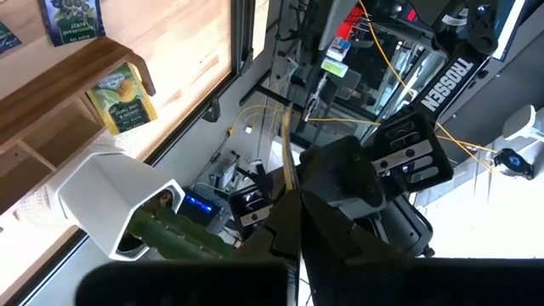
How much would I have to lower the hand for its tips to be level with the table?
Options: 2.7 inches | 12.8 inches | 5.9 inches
12.8 inches
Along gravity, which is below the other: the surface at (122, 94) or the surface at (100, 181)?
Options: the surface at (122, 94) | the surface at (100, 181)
the surface at (122, 94)
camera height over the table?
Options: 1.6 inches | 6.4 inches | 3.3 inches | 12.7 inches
12.7 inches
